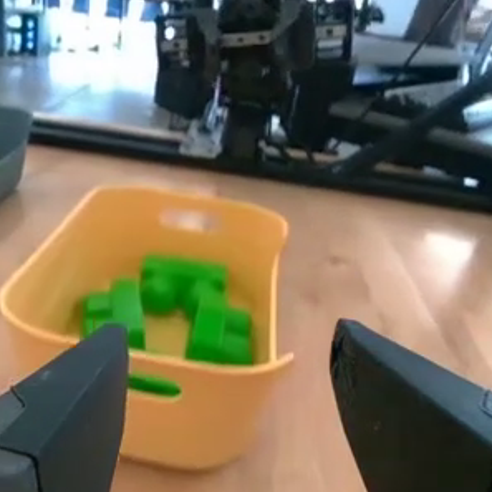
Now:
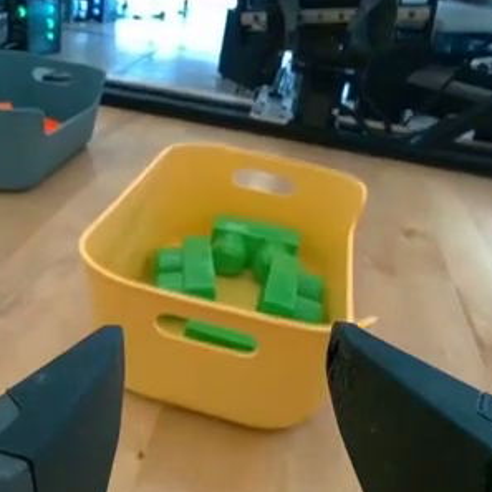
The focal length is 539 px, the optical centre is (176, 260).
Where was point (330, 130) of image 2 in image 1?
[258, 161]
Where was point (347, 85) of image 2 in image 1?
[272, 117]
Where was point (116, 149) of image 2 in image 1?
[47, 190]
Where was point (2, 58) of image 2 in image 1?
out of view
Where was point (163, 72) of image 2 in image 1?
[99, 103]
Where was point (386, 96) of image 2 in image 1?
[309, 127]
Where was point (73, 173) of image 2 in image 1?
[3, 216]
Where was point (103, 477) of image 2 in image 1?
on the gripper
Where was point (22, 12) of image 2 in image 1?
out of view
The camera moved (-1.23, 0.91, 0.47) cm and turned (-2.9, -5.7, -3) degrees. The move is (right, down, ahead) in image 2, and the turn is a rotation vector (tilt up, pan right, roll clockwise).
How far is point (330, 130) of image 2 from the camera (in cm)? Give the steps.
Match in image 1: (258, 161)
Lens distortion: small
With the camera's turn undone = (258, 161) rotated by (2.9, 5.7, 3) degrees = (321, 136)
Shift in x = 321 − 330 = -9 px, too small to triangulate
Depth by eye ≈ 69.6 cm
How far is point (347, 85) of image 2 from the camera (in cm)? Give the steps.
Match in image 1: (272, 117)
Lens distortion: small
With the camera's turn undone = (272, 117) rotated by (2.9, 5.7, 3) degrees = (339, 90)
Shift in x = 339 − 347 = -8 px, too small to triangulate
Depth by eye ≈ 66.7 cm
